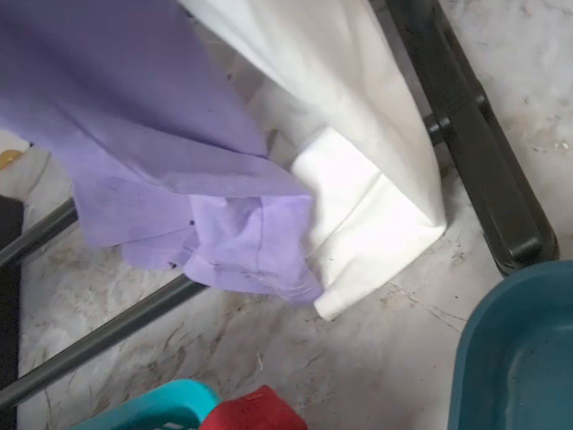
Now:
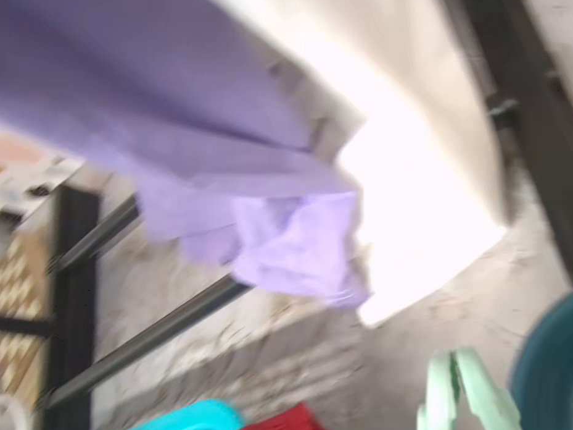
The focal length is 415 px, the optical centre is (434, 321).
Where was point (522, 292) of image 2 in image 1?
[462, 282]
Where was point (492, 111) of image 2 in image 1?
[430, 128]
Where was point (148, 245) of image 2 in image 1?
[83, 253]
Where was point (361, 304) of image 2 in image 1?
[316, 298]
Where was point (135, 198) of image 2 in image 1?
[70, 205]
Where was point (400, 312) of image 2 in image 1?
[353, 304]
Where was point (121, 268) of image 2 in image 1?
[50, 277]
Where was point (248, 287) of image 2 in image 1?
[203, 287]
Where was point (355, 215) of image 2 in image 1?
[311, 216]
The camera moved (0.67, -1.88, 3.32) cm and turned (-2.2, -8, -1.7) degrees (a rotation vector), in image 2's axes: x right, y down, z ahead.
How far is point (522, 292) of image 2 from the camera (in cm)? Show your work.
In image 1: (462, 282)
Lens distortion: small
Without the rotation = (462, 282) rotated by (2.2, 8, 1.7) degrees = (523, 267)
Shift in y = 267 - 292 = -25 px
Pixels from centre = 267 - 321 = -54 px
Depth = (focal length * move down - pixels from centre * move ahead) / shift = (415 * (-1.88) - (-54) * 3.32) / (-25) = (-780.2 - (-179.28)) / (-25) = -600.92 / (-25) = 24.0 cm
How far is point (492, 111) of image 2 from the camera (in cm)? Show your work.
In image 1: (430, 128)
Lens distortion: small, but non-square pixels can throw off triangulation
Estimated depth: about 24.1 cm
